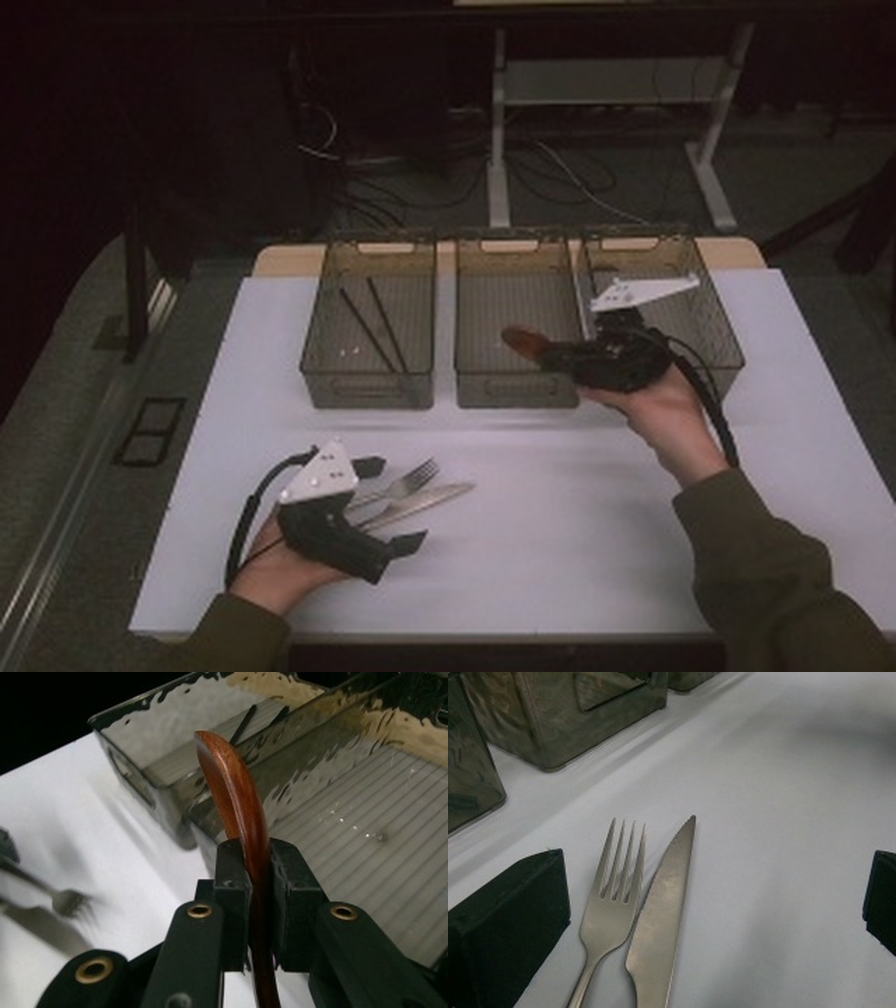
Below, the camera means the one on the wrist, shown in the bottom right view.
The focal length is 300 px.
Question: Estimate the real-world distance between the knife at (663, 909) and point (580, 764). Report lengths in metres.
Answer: 0.134 m.

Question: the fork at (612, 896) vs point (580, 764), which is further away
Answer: Point (580, 764).

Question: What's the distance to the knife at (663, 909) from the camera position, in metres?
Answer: 0.149 m.

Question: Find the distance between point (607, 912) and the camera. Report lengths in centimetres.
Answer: 14.8 cm.

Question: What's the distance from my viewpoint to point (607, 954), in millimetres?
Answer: 135 mm.

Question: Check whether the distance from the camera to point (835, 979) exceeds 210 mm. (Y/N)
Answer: N.

